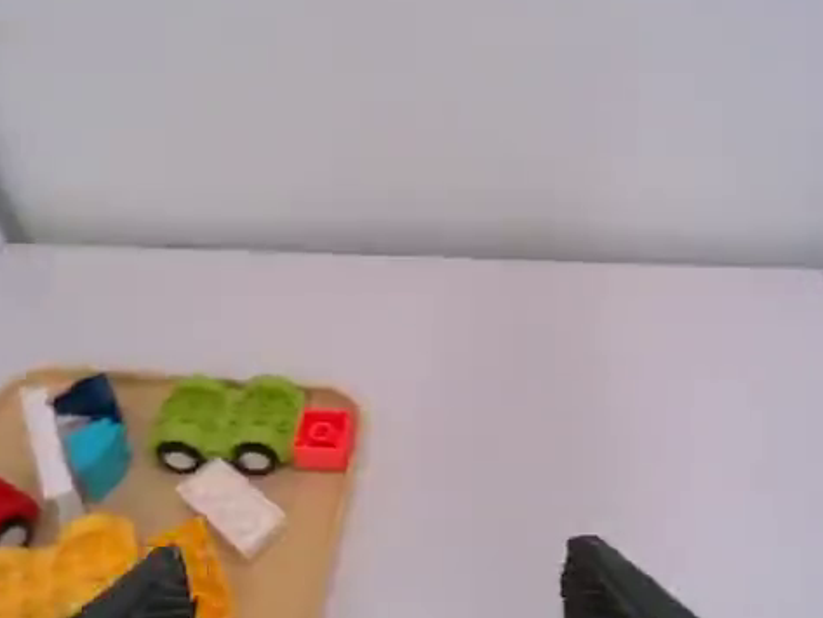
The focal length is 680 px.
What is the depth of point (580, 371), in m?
0.466
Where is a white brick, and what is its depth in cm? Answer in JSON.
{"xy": [234, 507], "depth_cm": 38.8}
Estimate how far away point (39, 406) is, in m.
0.426
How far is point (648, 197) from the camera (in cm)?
53.7
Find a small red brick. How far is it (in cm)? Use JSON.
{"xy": [322, 437], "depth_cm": 42.0}
